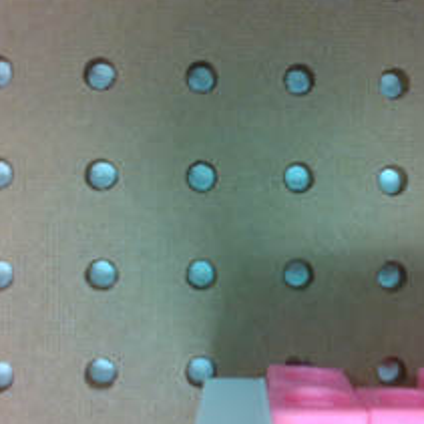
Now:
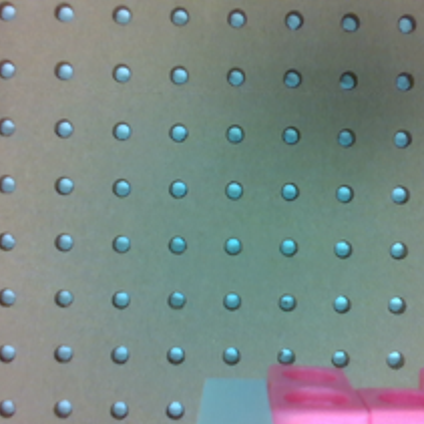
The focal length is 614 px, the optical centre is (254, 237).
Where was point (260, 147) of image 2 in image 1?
[245, 100]
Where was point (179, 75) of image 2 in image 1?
out of view
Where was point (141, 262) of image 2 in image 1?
[35, 306]
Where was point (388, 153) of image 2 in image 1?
out of view
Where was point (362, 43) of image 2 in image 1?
out of view
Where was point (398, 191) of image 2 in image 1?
out of view
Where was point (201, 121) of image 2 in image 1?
[141, 53]
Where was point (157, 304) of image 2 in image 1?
[66, 381]
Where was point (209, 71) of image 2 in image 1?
out of view
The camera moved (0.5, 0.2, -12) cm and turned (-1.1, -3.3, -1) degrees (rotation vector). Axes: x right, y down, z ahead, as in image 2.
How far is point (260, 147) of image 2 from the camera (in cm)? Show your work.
Same point in image 1: (245, 100)
Lens distortion: small
Without the rotation = (245, 100) rotated by (1.1, 3.3, 1) degrees = (283, 88)
Parallax in y = 88 - 147 = -59 px
Pixels from centre = 88 - 237 = -149 px
Depth = (focal length · move down - pixels from centre · move ahead) / parallax = (614 · 0.2 - (-149) · (-12)) / (-59) = (122.8 - 1788) / (-59) = -1665.2 / (-59) = 28.2 cm
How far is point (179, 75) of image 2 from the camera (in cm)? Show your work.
Same point in image 1: out of view, so can't triangulate
Depth ≈ 27.9 cm
